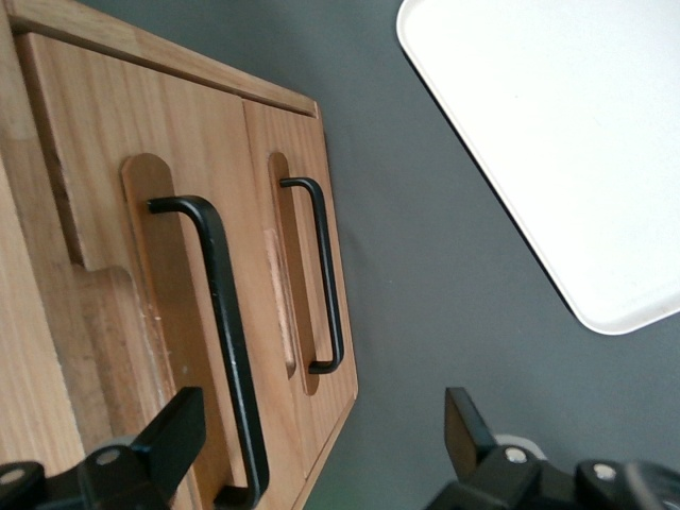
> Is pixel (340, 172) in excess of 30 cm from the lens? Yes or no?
Yes.
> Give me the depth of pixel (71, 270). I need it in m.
About 0.157 m.
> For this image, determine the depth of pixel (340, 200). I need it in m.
Maybe 0.458 m.
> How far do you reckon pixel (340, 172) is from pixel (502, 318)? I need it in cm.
About 23.4 cm, straight-line.
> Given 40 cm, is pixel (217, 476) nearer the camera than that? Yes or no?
Yes.
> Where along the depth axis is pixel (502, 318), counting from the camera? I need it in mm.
Maybe 433 mm.
